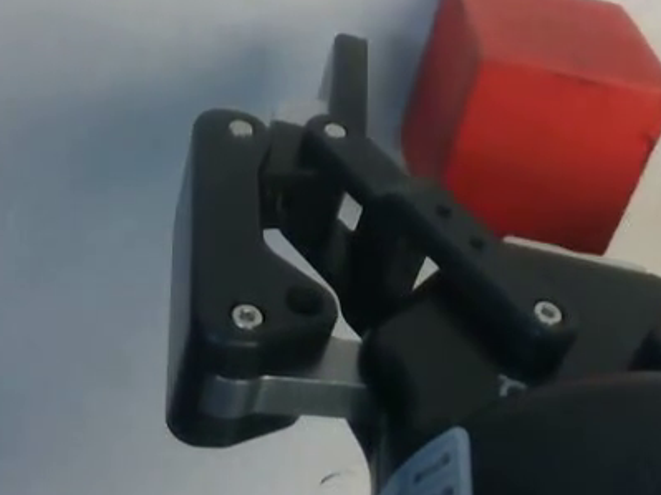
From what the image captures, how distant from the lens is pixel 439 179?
236 millimetres

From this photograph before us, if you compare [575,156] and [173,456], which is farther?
[173,456]

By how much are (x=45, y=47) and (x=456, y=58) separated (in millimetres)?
107

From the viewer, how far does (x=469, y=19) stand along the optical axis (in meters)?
0.231

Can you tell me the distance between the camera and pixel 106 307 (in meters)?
0.316

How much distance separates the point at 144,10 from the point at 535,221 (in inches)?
4.41

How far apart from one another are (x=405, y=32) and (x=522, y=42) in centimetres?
5.0

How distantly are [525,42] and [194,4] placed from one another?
3.43 inches

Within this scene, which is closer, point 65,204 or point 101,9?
point 101,9

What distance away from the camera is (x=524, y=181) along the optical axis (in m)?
0.234

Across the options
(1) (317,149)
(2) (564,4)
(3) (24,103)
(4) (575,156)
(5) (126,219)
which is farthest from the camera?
(5) (126,219)

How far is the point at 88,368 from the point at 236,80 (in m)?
0.114

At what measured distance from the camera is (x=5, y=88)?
27.1 centimetres

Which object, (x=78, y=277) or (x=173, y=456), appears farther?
(x=173, y=456)

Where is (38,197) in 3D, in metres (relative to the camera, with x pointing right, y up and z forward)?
(-0.082, 0.014, 0.292)

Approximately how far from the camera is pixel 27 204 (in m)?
0.293

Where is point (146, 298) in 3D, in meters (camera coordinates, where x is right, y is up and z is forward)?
(-0.056, -0.016, 0.315)

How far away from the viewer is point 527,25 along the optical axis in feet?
0.765

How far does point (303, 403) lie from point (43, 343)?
192 millimetres

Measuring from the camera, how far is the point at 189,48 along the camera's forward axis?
10.52 inches

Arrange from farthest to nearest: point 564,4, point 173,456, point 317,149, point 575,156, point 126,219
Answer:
point 173,456 → point 126,219 → point 564,4 → point 575,156 → point 317,149

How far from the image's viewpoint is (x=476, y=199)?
23.6 cm

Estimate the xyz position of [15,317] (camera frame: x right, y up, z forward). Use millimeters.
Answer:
(-95, -21, 317)
